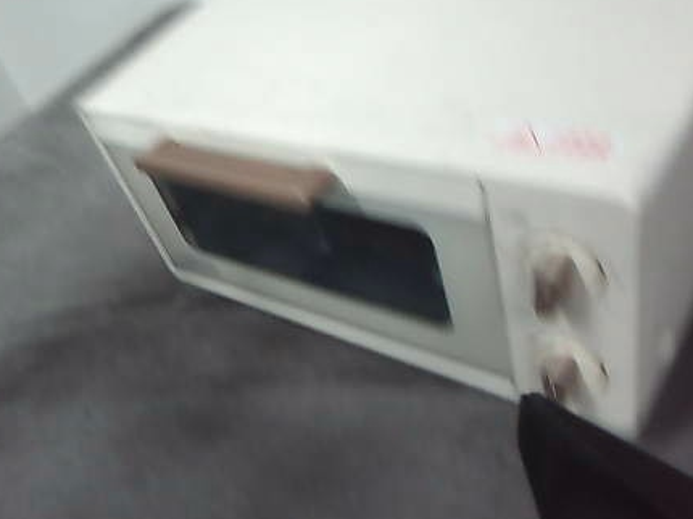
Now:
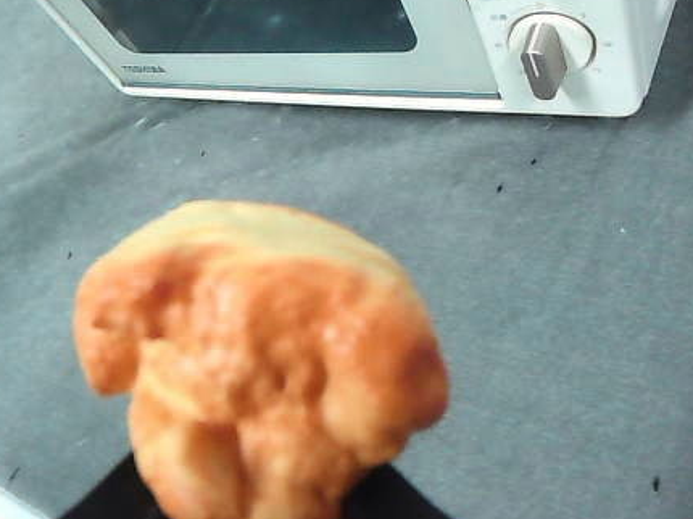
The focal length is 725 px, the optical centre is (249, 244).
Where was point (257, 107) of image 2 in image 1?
[292, 325]
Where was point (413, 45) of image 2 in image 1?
[448, 327]
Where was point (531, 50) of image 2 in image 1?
[551, 374]
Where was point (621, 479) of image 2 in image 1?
out of view
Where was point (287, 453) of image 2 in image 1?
moved
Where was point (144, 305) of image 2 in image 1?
moved
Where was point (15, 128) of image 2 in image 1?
[61, 273]
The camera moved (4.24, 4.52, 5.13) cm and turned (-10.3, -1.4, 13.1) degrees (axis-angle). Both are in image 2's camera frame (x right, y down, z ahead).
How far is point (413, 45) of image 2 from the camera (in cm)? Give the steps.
Match in image 1: (448, 327)
Lens distortion: small
Corrected for the turn = (448, 327) rotated by (10.3, 1.4, -13.1) degrees = (466, 148)
Shift in y = 148 - 45 = 103 px
Pixels from centre = 148 - 244 = -96 px
Depth = (focal length * move down - pixels from centre * move ahead) / shift = (725 * 4.52 - (-96) * 5.13) / 103 = (3277 - (-492.48)) / 103 = 3769.48 / 103 = 36.6 cm
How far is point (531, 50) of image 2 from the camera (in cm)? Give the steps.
Match in image 1: (551, 374)
Lens distortion: small
Corrected for the turn = (551, 374) rotated by (10.3, 1.4, -13.1) degrees = (577, 170)
Shift in y = 170 - 50 = 120 px
Pixels from centre = 170 - 244 = -74 px
Depth = (focal length * move down - pixels from centre * move ahead) / shift = (725 * 4.52 - (-74) * 5.13) / 120 = (3277 - (-379.62)) / 120 = 3656.62 / 120 = 30.5 cm
